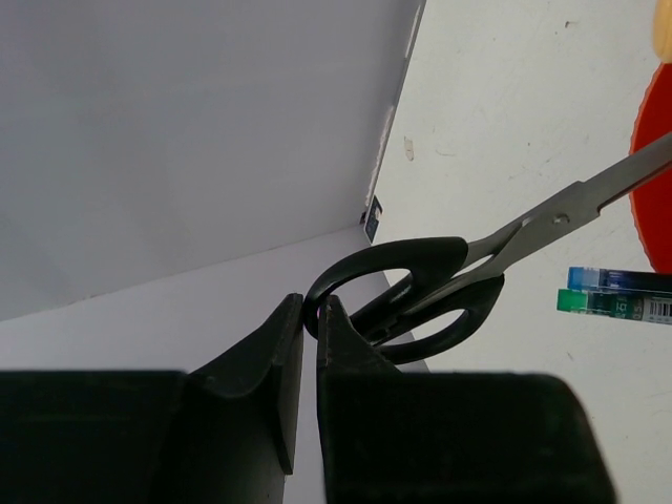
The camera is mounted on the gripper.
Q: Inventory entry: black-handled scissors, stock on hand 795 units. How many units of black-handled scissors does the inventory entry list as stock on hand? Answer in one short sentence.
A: The entry lists 795 units in stock.
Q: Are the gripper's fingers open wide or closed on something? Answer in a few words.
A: Closed on a black handle
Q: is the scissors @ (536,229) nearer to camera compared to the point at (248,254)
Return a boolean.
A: True
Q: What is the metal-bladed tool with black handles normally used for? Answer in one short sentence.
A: It is normally used for cutting things such as paper.
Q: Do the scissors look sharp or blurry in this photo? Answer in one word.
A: Sharp
